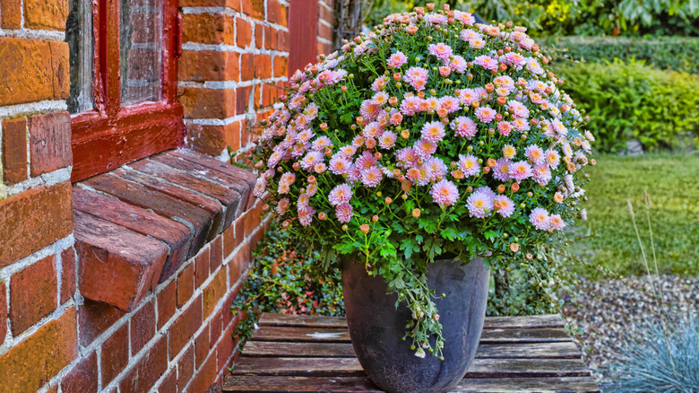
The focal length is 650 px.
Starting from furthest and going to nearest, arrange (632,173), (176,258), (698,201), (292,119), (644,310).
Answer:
(632,173) → (698,201) → (644,310) → (292,119) → (176,258)

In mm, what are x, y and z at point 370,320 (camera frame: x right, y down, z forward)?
(49, 291, 1527)

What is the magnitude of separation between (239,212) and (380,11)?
5.92 metres

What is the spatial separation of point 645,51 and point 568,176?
12.5m

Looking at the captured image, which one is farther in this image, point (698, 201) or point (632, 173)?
point (632, 173)

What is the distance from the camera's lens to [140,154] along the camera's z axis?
5.20 feet

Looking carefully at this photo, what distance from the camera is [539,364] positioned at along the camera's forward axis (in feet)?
5.75

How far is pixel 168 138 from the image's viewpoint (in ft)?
5.84

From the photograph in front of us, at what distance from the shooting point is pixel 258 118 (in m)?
2.30

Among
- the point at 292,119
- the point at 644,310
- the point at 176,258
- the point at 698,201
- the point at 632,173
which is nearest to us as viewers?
the point at 176,258

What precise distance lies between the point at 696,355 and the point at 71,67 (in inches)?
120

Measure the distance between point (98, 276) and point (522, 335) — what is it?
135 centimetres

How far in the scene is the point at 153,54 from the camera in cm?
173

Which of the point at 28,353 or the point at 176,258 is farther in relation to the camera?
the point at 176,258

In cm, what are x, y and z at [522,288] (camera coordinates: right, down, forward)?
(80, 42, 301)

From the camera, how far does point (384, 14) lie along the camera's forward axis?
7.04 metres

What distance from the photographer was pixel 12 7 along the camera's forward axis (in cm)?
85

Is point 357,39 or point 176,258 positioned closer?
point 176,258

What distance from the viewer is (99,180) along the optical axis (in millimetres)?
1333

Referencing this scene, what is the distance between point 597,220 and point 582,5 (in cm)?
219

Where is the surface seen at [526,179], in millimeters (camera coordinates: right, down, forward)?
(375, -35, 1379)

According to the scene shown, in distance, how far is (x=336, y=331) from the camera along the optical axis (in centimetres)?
202

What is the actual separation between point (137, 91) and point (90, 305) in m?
0.67
